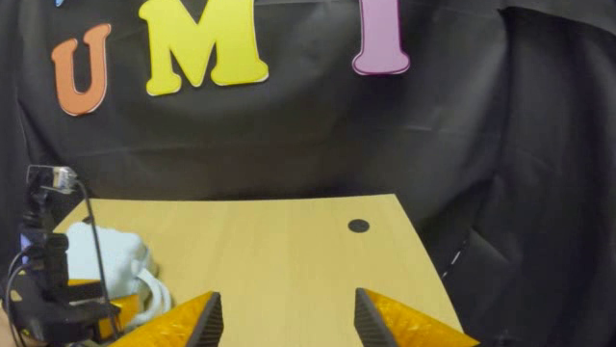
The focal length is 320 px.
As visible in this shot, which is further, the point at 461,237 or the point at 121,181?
the point at 461,237

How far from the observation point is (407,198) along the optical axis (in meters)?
0.957

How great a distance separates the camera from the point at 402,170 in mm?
910

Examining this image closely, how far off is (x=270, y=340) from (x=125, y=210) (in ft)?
2.160

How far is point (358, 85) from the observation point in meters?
0.784

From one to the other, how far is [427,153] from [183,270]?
74.8 cm

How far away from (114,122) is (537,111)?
1274mm

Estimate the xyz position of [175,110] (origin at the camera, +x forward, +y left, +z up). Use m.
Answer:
(0.780, 0.348, 0.198)

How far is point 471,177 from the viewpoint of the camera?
949 mm

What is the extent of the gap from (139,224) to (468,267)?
1160mm

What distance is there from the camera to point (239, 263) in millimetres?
648

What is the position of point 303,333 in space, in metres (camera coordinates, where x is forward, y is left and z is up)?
(0.476, 0.001, -0.305)

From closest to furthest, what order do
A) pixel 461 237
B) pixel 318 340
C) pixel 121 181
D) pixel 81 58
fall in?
pixel 318 340 → pixel 81 58 → pixel 121 181 → pixel 461 237

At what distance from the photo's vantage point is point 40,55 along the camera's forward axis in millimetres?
663

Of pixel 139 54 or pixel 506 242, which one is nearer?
pixel 139 54

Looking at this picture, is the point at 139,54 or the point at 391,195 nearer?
the point at 139,54

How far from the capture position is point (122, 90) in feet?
2.495

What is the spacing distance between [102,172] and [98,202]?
13.4 centimetres

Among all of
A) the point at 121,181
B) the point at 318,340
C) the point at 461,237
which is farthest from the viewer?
the point at 461,237

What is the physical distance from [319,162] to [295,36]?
38.7 centimetres

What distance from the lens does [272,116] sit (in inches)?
31.42

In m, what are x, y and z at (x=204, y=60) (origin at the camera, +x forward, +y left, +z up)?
(0.723, 0.252, 0.329)

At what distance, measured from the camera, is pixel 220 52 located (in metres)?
0.715
